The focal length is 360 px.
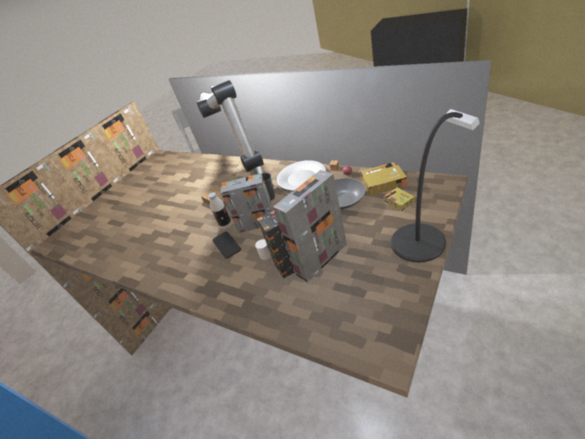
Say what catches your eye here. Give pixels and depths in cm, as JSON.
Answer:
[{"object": "cylinder", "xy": [262, 249], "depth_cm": 125.8}, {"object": "box", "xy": [311, 224], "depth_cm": 107.7}, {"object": "bottle", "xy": [219, 211], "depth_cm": 142.0}]

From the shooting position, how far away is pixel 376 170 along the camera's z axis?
146.3cm

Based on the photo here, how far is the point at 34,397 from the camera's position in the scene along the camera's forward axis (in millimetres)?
2209

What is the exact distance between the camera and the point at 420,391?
68.27 inches

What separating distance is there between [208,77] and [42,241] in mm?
1202

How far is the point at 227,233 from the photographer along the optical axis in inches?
56.67

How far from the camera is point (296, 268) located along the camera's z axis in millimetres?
1166

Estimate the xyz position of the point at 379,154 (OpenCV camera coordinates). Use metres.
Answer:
(0.450, -0.333, 1.875)

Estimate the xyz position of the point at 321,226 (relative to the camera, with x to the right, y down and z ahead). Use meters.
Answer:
(0.088, 0.021, 1.114)

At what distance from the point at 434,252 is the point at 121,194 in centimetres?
155.5

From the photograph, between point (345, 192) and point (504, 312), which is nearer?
point (345, 192)

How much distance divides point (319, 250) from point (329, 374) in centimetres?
103.5

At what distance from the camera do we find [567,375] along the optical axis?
1640 millimetres

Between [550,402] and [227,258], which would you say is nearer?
[227,258]

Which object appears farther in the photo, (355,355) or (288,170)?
(288,170)

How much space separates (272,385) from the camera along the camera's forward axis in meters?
1.92

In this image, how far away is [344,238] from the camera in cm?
122.7

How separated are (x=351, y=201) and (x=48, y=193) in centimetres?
141.0
